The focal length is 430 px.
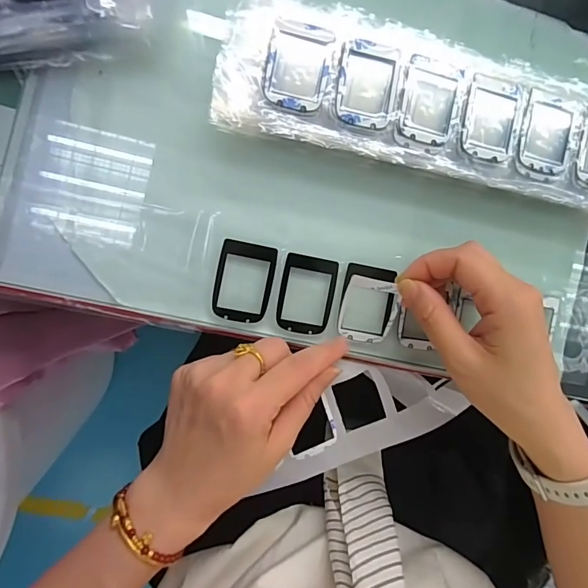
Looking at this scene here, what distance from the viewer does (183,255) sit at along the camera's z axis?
287mm

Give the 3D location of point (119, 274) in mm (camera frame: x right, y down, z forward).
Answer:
(-109, -14, 286)

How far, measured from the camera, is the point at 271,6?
0.247m

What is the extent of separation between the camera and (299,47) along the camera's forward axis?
250mm

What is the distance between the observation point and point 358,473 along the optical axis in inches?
13.48

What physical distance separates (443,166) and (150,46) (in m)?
0.197

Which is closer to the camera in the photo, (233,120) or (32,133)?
(233,120)

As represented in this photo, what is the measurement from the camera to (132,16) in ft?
0.850

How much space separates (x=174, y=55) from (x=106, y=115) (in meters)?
0.057

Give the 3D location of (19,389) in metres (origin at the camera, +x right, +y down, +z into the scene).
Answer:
(-0.280, 0.096, 0.482)

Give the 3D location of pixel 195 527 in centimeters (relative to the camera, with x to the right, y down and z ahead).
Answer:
(-5.5, 13.5, 26.7)

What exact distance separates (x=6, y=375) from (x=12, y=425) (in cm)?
5.4

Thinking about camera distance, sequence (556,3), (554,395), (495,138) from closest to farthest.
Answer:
(554,395) < (495,138) < (556,3)

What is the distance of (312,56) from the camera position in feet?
0.823

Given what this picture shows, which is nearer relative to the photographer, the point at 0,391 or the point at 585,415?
the point at 585,415

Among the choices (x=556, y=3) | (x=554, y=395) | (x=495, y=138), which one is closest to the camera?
(x=554, y=395)

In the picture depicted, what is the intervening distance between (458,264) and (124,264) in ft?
0.677

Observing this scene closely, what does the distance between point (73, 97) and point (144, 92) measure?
0.042 metres

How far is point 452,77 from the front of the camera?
257 millimetres

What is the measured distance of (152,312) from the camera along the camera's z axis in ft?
0.951

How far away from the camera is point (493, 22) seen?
0.967ft

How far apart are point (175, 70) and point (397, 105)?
0.142m

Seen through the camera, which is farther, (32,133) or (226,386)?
(32,133)
